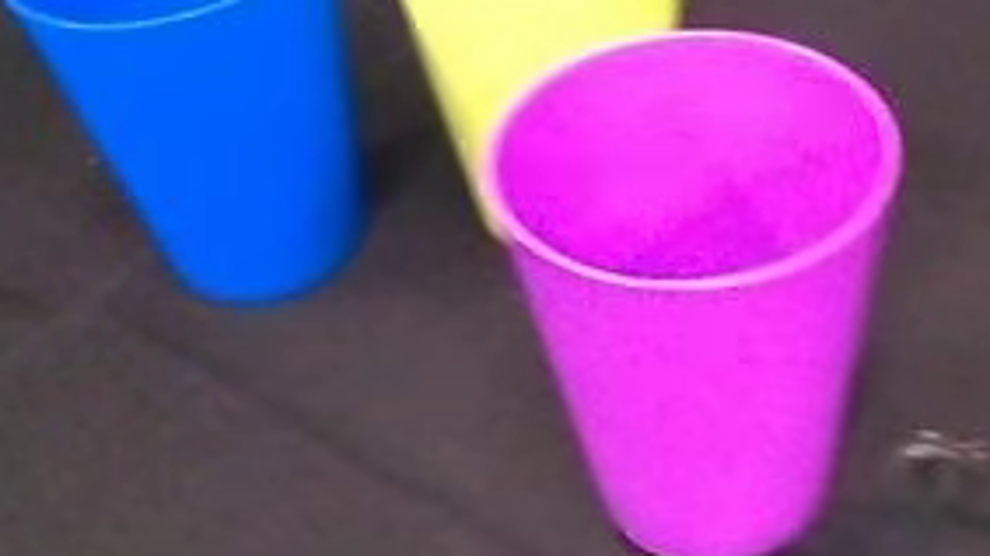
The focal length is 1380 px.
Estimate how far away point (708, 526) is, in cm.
23.9
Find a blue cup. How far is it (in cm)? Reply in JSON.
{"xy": [148, 36], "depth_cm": 24.8}
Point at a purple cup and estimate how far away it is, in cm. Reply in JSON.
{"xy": [694, 187], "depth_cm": 25.5}
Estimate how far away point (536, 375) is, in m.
0.29
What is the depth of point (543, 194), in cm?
23.2
